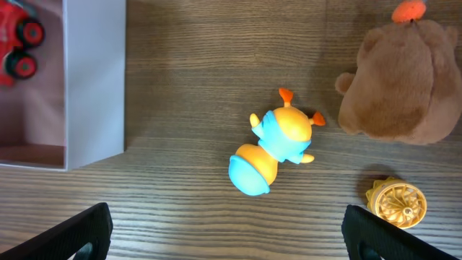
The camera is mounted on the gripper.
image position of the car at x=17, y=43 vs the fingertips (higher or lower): higher
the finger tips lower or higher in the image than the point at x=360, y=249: higher
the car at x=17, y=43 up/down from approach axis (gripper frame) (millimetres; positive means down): -49
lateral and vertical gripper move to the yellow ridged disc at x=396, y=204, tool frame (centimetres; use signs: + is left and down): (-17.4, +10.0)
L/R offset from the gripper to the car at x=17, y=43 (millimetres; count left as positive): +249
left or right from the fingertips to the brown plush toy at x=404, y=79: right
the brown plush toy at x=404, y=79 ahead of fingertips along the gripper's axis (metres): 0.108
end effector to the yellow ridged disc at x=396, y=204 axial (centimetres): 11.7
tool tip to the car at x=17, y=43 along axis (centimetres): 21.5
